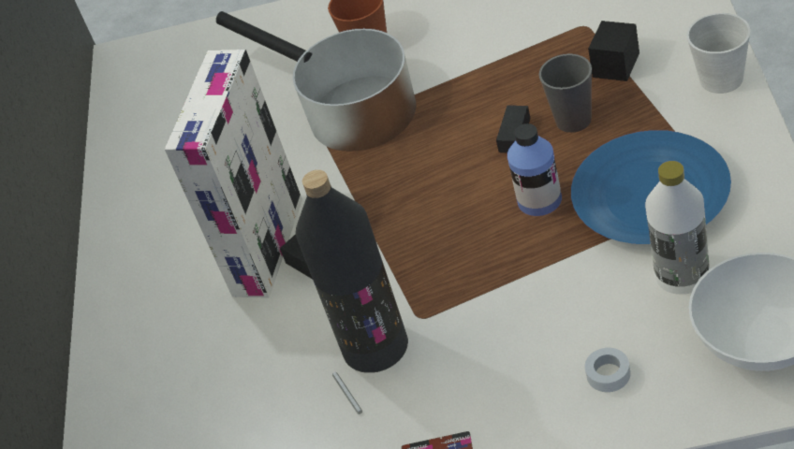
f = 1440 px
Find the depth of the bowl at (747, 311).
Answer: Measured from the camera, the bowl at (747, 311) is 1.77 m away.
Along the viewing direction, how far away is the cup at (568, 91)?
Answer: The cup at (568, 91) is at a depth of 1.99 m.
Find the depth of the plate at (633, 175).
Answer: The scene depth at the plate at (633, 175) is 1.97 m.
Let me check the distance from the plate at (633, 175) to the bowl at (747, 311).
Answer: Measured point to point, the plate at (633, 175) and the bowl at (747, 311) are 0.29 m apart.
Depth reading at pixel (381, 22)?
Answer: The distance from the camera to pixel (381, 22) comes out to 2.21 m.
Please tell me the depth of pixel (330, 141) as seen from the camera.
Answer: The estimated depth of pixel (330, 141) from the camera is 2.13 m.
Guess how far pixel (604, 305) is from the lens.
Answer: Pixel (604, 305) has a depth from the camera of 1.83 m.
